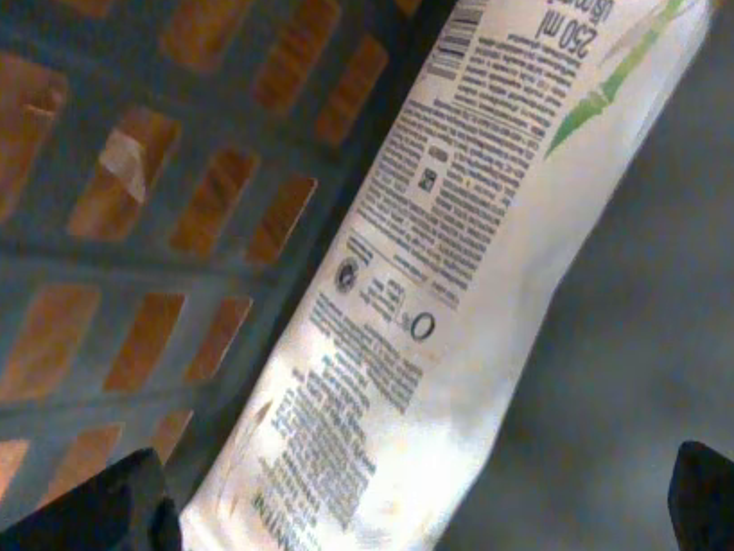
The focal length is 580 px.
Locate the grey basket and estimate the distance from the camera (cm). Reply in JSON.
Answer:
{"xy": [61, 182], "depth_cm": 10.7}

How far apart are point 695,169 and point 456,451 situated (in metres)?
0.088

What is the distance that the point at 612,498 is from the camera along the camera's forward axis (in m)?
0.139

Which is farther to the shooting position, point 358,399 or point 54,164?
point 358,399

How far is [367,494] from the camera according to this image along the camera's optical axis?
12.4 cm

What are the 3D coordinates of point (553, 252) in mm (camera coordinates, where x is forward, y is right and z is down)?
(108, 36, -4)

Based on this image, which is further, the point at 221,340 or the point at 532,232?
the point at 221,340

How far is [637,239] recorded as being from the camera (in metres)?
0.138

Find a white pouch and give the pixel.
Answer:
(440, 289)

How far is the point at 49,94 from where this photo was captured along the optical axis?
0.321 ft

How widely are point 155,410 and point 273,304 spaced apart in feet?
0.136

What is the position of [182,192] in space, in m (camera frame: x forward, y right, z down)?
(0.129, -0.039, -0.018)

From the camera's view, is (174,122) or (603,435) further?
(603,435)

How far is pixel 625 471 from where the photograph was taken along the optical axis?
13.8 centimetres

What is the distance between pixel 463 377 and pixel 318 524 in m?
0.049

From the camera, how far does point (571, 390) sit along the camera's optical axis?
143mm

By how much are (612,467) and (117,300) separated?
0.122 meters

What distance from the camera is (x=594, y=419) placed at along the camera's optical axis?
14.1 centimetres

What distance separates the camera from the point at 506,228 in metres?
0.109
